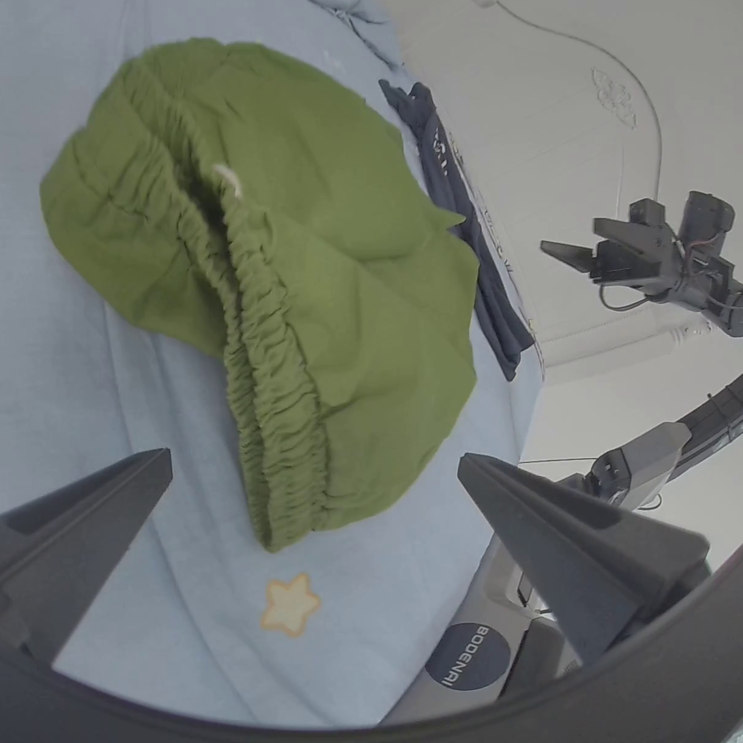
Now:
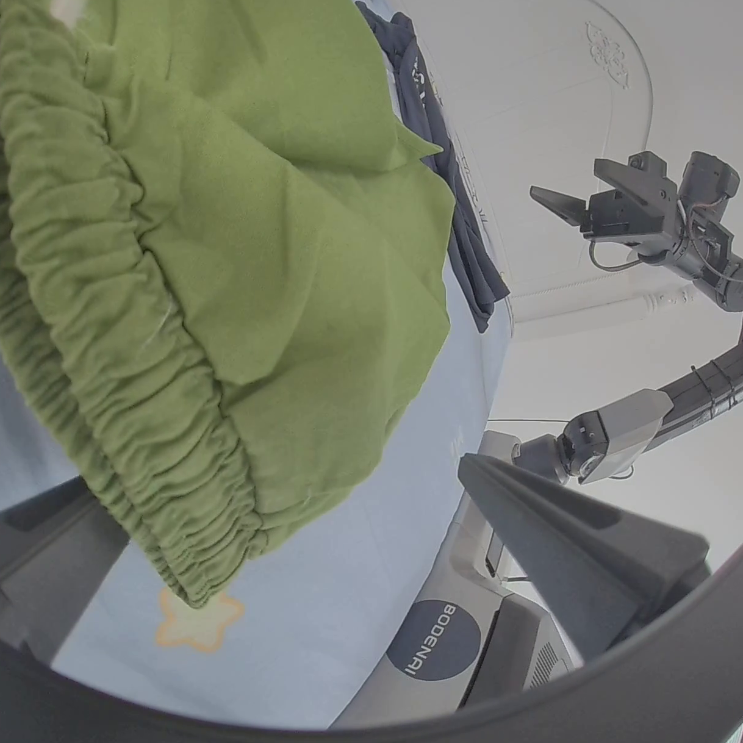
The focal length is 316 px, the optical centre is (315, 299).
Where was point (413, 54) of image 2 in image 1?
[433, 126]
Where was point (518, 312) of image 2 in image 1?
[548, 356]
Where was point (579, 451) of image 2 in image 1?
[605, 487]
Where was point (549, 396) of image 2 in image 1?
[580, 437]
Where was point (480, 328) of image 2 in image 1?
[508, 377]
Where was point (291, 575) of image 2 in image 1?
[352, 578]
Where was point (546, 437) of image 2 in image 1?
[575, 476]
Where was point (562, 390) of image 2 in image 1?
[593, 430]
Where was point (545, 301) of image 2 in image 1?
[574, 344]
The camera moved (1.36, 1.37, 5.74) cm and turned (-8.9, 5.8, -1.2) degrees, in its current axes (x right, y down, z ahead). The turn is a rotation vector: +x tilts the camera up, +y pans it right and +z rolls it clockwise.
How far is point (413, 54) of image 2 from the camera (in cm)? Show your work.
Match in image 1: (433, 126)
Lens distortion: too large to triangulate
Depth ≈ 47.3 cm
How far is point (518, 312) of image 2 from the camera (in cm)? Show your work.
Match in image 1: (548, 356)
Lens distortion: too large to triangulate
Depth ≈ 84.1 cm
